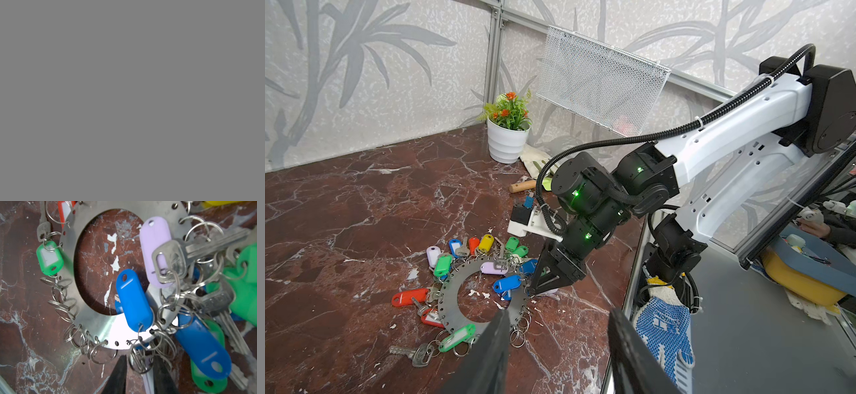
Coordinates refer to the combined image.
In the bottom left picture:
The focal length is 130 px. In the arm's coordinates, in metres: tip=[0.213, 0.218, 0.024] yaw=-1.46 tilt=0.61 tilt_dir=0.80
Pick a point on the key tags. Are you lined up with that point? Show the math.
Key tags: pixel (49, 257)
Spot straight below the gripper: (143, 352)
Error right in the picture ≈ -0.097 m
Error up in the picture ≈ 0.082 m
Picture right, in the arm's axes = (cos(yaw), sin(yaw)) = (cos(-1.46), sin(-1.46)) = (0.111, -0.994)
Picture up, in the arm's axes = (-sin(yaw), cos(yaw)) = (0.994, 0.111)
Move = error right × picture right + error up × picture up = -0.097 × (0.111, -0.994) + 0.082 × (0.994, 0.111) = (0.071, 0.106) m
New position = tip + move = (0.213, 0.218) + (0.071, 0.106) = (0.284, 0.324) m
Distance to move = √(0.071² + 0.106²) = 0.128 m
Lined up (within 0.02 m)? 0.128 ≥ 0.02, so no
